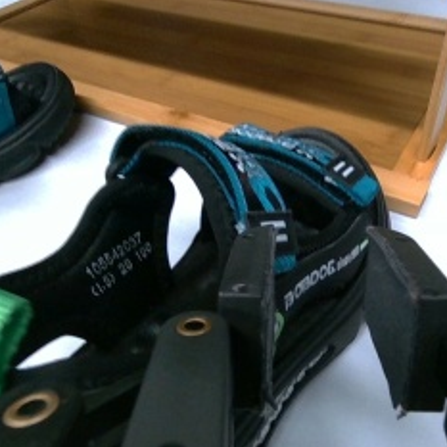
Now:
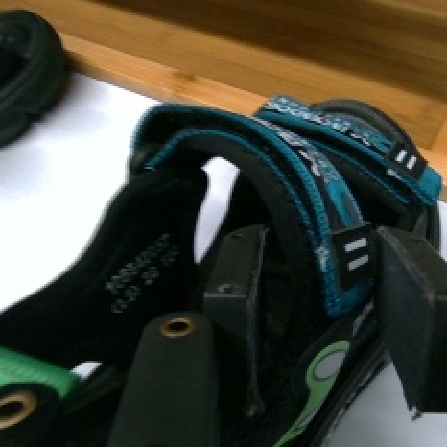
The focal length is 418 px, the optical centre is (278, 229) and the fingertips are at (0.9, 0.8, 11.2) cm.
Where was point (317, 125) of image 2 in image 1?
[268, 144]
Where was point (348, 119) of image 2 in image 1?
[304, 141]
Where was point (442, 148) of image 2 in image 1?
[402, 168]
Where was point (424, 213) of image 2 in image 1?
[363, 214]
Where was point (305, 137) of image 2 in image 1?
[256, 152]
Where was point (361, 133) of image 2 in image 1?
[307, 149]
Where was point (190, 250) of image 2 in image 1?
[164, 248]
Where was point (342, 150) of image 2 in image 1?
[289, 163]
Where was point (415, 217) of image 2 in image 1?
[353, 217]
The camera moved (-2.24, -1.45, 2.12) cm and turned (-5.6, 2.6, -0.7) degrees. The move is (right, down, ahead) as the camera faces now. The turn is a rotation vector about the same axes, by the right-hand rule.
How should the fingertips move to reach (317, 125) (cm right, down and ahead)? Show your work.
Match in image 1: (268, 144)
Lens distortion: small
Corrected for the turn = (268, 144) rotated by (5.6, -2.6, 0.7) degrees = (250, 100)
Shift in x = 250 - 317 = -67 px
Pixels from centre = 250 - 278 = -28 px
Depth = (focal length * move right - pixels from centre * move ahead) / shift = (418 * (-2.24) - (-28) * 2.12) / (-67) = (-936.32 - (-59.36)) / (-67) = -876.96 / (-67) = 13.1 cm
Right of the camera = (x - centre x) * depth / focal length = (317 - 278) * 13.1 / 418 = 1.2 cm
Down from the camera = (y - centre y) * depth / focal length = (125 - 229) * 13.1 / 418 = -3.3 cm
From the fingertips = (right, down, depth) - fingertips = (1.2, -3.3, 13.1) - (0.9, 0.8, 11.2) = (0.3, -4.1, 1.9) cm
Between the fingers? no
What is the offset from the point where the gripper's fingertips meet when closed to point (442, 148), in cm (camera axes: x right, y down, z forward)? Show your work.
Match in image 1: (402, 168)
Lens distortion: small
Corrected for the turn = (402, 168) rotated by (5.6, -2.6, 0.7) degrees = (385, 128)
Shift in x = 385 - 442 = -57 px
Pixels from centre = 385 - 278 = 107 px
Depth = (focal length * move right - pixels from centre * move ahead) / shift = (418 * (-2.24) - 107 * 2.12) / (-57) = (-936.32 - 226.84) / (-57) = -1163.16 / (-57) = 20.4 cm
Right of the camera = (x - centre x) * depth / focal length = (442 - 278) * 20.4 / 418 = 8.0 cm
Down from the camera = (y - centre y) * depth / focal length = (148 - 229) * 20.4 / 418 = -4.0 cm
From the fingertips = (right, down, depth) - fingertips = (8.0, -4.0, 20.4) - (0.9, 0.8, 11.2) = (7.1, -4.8, 9.2) cm
Between the fingers? no
